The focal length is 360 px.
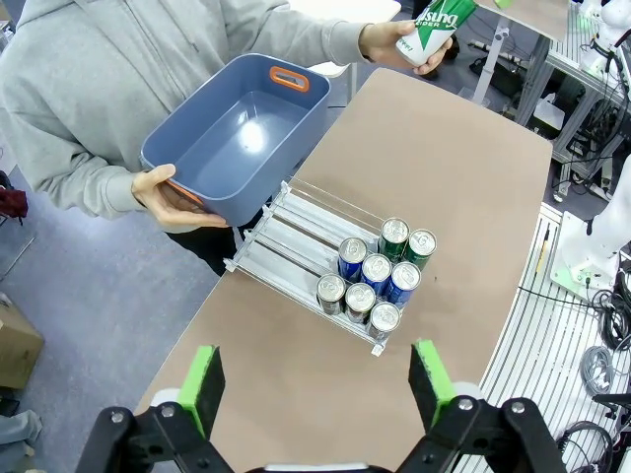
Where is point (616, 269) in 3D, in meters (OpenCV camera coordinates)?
(0.912, 0.093, 0.799)

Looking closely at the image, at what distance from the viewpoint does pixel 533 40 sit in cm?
248.9

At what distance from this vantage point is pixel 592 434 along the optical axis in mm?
644

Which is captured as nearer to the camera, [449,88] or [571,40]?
[571,40]

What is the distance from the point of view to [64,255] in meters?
1.817

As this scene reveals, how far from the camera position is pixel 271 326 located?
715 mm

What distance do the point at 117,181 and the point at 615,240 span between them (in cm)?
106.8

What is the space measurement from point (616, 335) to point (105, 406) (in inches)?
84.96

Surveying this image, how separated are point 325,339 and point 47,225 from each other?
7.319ft

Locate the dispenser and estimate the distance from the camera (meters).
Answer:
[297,241], 0.783 meters

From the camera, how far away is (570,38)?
1.337 m

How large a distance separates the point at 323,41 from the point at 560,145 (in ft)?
5.885

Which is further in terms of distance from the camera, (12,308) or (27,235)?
(27,235)

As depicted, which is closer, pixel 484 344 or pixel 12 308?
pixel 484 344

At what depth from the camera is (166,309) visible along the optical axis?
1.660 metres

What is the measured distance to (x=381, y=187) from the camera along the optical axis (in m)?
0.833

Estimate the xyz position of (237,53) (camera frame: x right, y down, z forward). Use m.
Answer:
(-0.168, -0.393, 0.671)

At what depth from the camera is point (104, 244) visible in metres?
1.830
